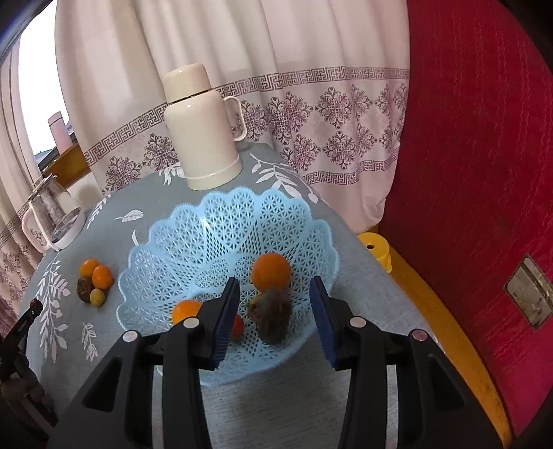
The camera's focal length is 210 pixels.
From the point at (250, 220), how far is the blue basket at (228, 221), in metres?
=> Roughly 0.028 m in a straight line.
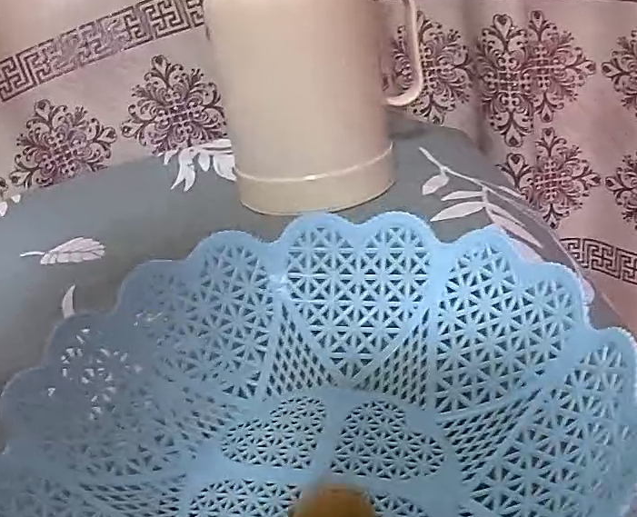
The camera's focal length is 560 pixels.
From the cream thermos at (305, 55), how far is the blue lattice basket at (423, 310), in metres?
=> Roughly 0.212 m in a straight line.
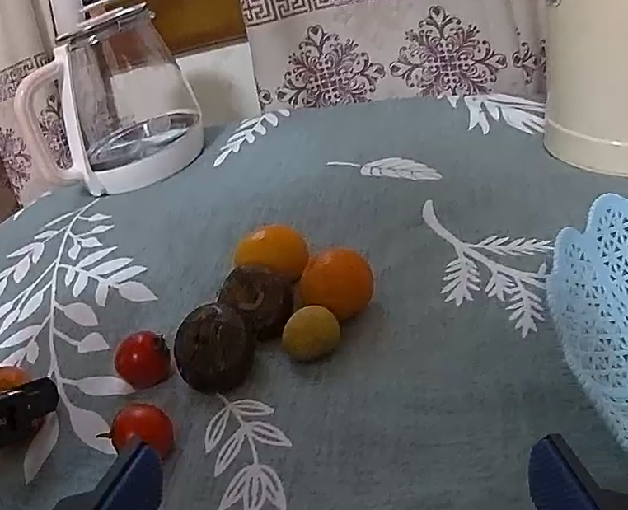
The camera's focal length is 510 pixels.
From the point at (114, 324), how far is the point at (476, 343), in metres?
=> Roughly 0.217 m in a straight line.
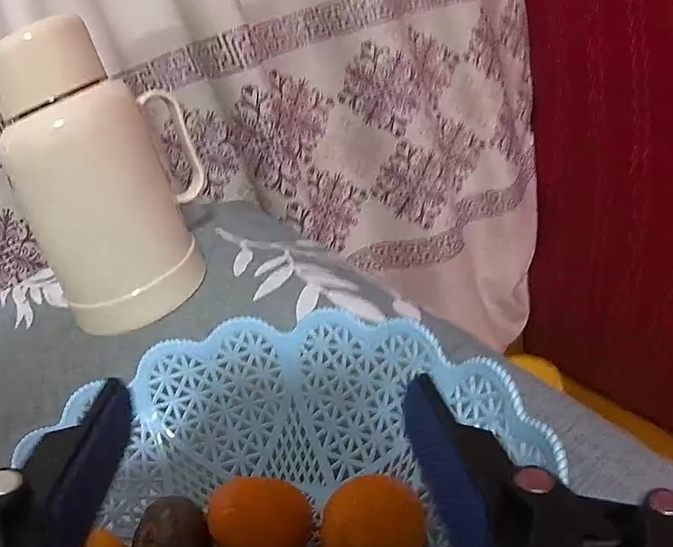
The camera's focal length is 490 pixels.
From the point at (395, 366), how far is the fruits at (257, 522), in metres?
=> Roughly 0.083 m in a straight line.
